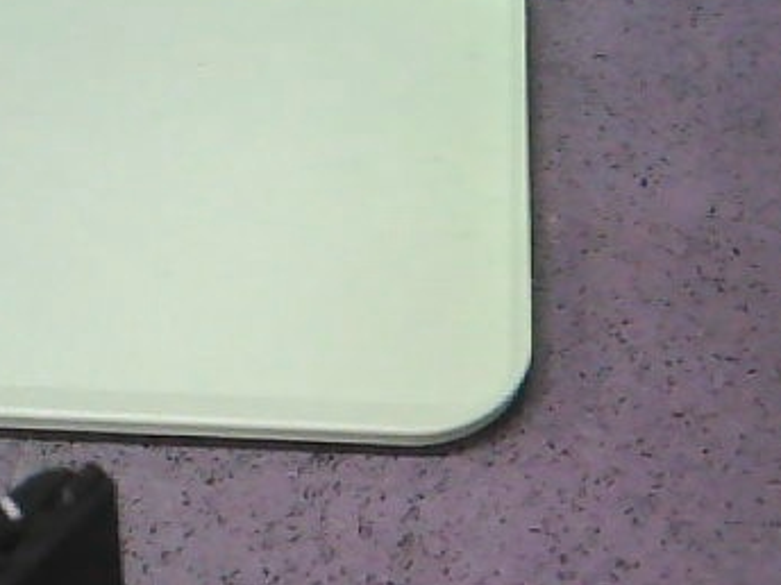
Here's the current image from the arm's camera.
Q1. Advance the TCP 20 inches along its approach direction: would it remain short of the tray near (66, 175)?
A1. no

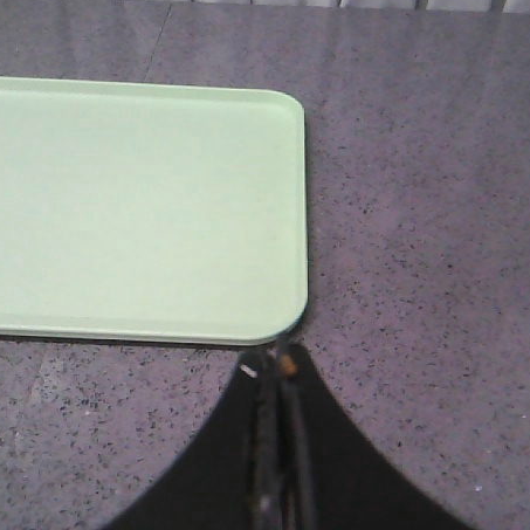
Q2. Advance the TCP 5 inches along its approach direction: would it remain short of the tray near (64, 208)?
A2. yes

